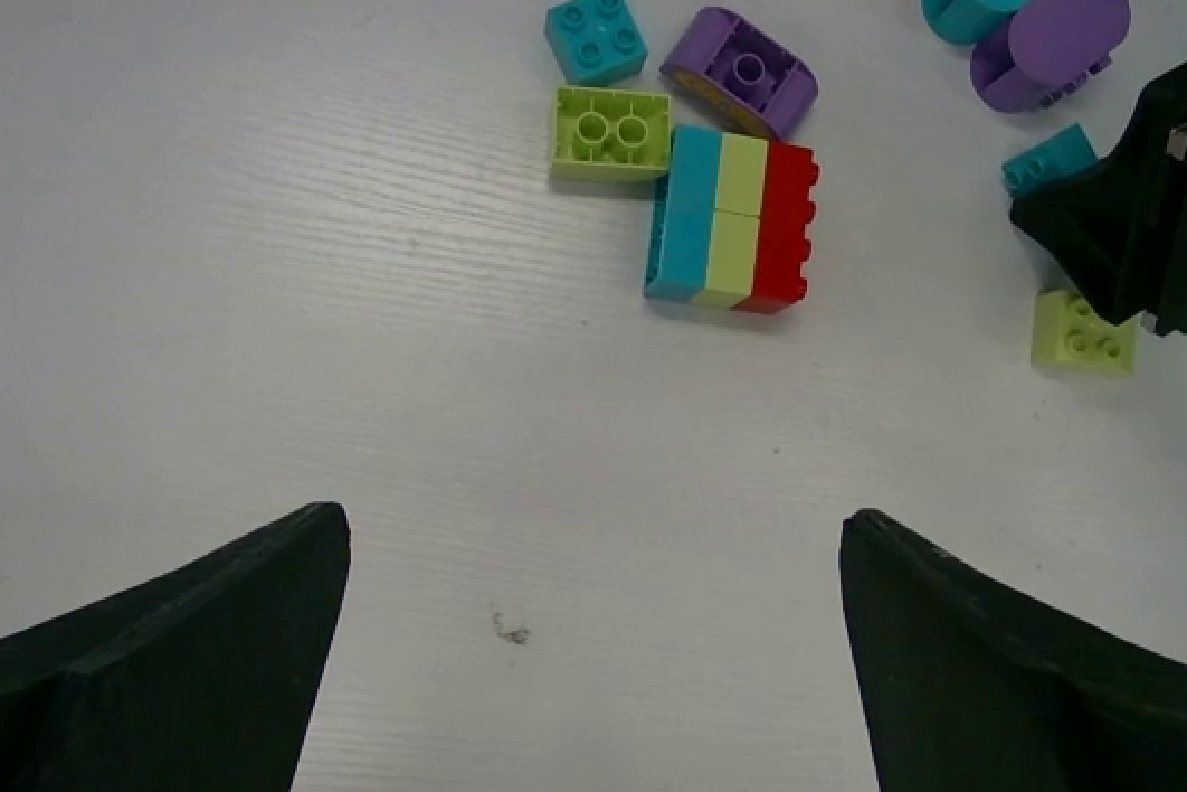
Operator: i wonder if the purple brick located at 725,63 is wider than 0.02m
Reply YES or NO.
Robot: YES
Operator: What distance is the purple brick located at 725,63 from the camera at in meters?
Robot: 0.361m
Operator: Please estimate the real-world length of the purple brick located at 725,63, taking its longest visible dimension. [meters]
Robot: 0.058m
Operator: Estimate how far the yellow-green brick located at 745,155 lies from the small teal brick located at 595,41 in the physical scene. [meters]
Robot: 0.076m
